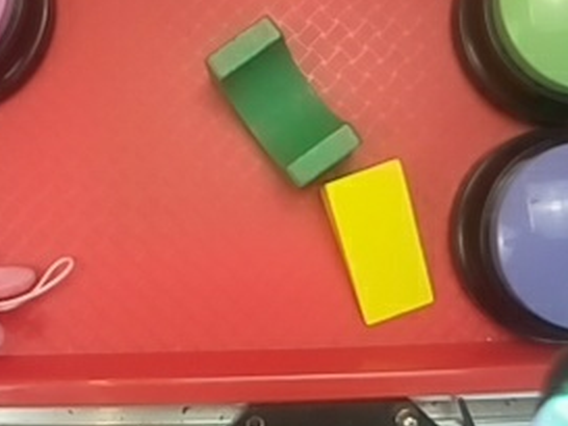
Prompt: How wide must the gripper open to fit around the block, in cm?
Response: 3

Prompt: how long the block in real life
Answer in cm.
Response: 6

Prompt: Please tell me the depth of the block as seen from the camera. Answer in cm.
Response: 27

